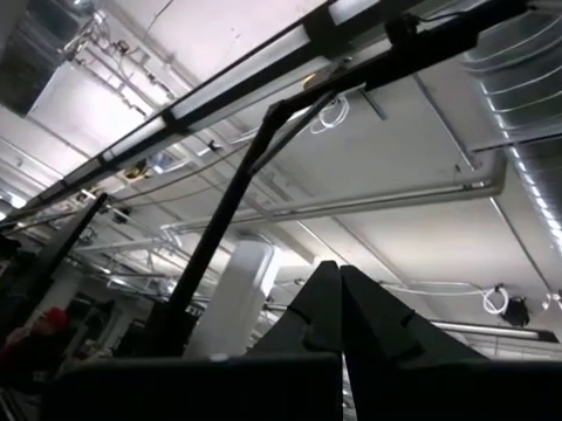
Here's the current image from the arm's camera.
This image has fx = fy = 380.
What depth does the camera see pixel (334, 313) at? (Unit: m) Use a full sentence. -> In this image, the depth of pixel (334, 313) is roughly 0.07 metres.
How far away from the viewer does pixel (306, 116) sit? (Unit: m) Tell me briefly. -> Pixel (306, 116) is at a depth of 0.99 metres.
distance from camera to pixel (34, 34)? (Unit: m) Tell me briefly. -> Judging by eye, pixel (34, 34) is 2.50 metres from the camera.
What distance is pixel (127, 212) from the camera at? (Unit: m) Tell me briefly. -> The depth of pixel (127, 212) is 4.40 metres.
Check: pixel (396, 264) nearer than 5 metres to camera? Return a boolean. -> true
